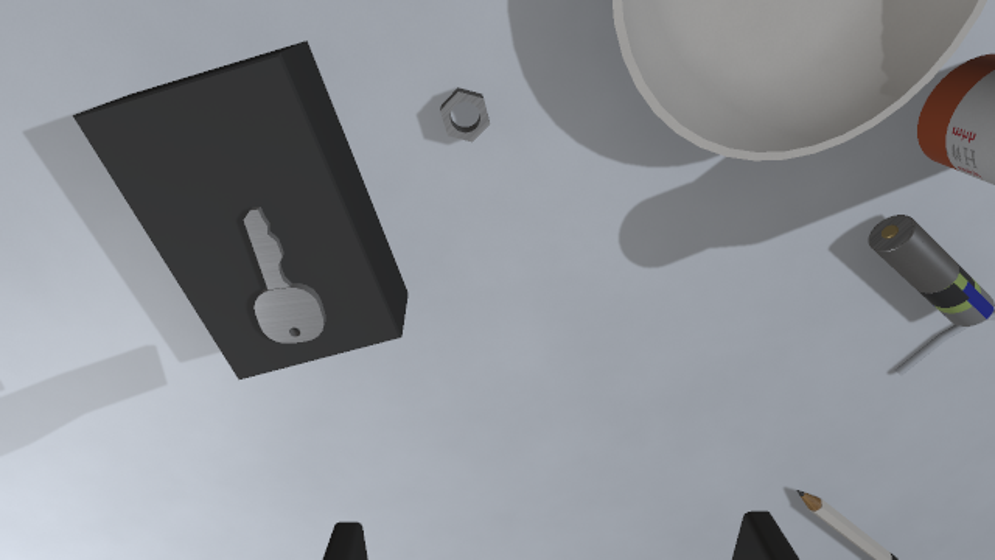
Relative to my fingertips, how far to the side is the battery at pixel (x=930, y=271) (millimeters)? Best guess: 175 mm to the right.
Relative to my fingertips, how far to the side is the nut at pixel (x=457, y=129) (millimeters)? Best guess: 20 mm to the left.
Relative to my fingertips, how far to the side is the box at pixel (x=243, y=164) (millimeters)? Best guess: 86 mm to the left.
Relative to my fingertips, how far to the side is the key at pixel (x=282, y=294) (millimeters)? Best guess: 81 mm to the left.
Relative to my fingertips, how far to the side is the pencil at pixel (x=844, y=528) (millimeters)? Best guess: 197 mm to the right.
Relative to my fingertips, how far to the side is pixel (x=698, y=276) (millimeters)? Best guess: 84 mm to the right.
